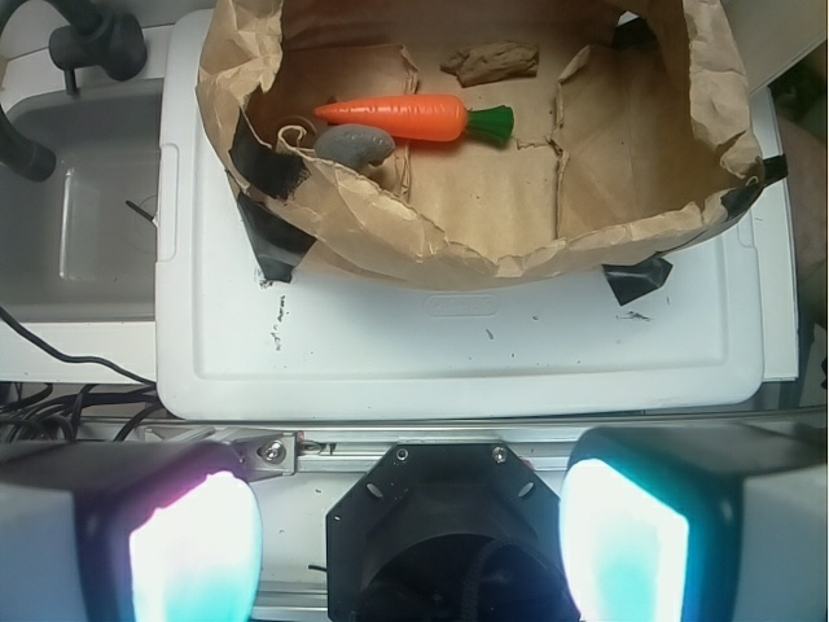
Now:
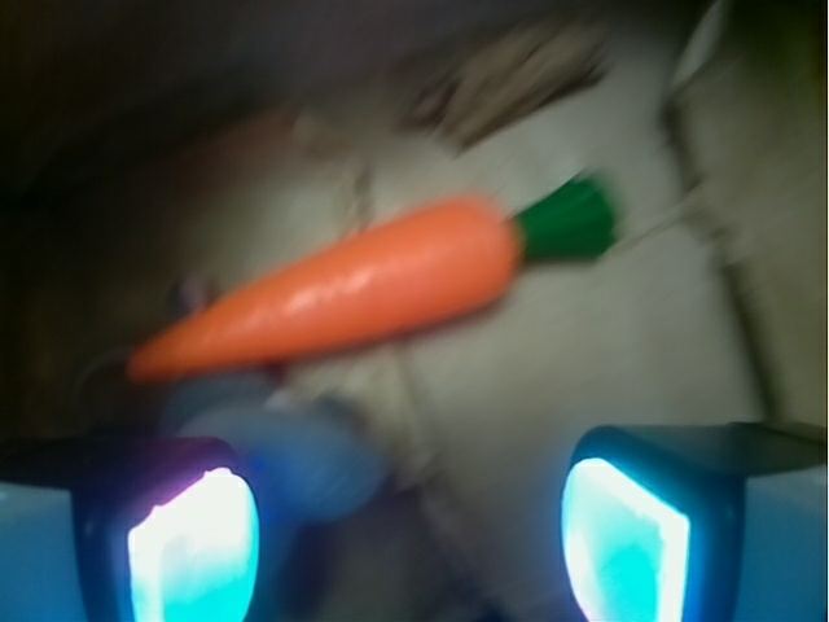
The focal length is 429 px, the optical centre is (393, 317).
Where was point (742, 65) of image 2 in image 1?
[602, 84]
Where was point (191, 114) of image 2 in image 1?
[357, 35]
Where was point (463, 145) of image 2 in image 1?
[464, 84]
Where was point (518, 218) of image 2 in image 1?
[473, 112]
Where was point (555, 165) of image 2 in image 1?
[500, 104]
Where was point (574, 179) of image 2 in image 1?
[504, 105]
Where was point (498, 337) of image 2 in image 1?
[452, 165]
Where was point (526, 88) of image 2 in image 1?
[495, 67]
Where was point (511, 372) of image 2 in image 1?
[452, 180]
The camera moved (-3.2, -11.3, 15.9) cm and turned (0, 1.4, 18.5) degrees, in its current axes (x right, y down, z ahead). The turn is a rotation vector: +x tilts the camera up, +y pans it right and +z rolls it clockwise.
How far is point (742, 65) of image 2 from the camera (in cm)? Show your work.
In image 1: (602, 84)
Lens distortion: too large to triangulate
Estimated depth ≈ 11.9 cm
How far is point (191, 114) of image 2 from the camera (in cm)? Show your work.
In image 1: (357, 35)
Lens distortion: too large to triangulate
Estimated depth ≈ 11.9 cm
